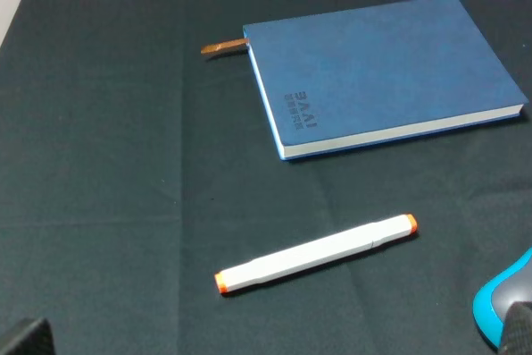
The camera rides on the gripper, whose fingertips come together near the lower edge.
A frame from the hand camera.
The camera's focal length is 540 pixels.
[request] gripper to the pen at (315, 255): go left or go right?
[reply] right
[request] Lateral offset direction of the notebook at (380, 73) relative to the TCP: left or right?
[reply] right
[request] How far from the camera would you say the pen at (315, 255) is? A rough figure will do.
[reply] 375 millimeters
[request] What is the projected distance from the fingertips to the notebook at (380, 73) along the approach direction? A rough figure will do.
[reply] 376 millimeters
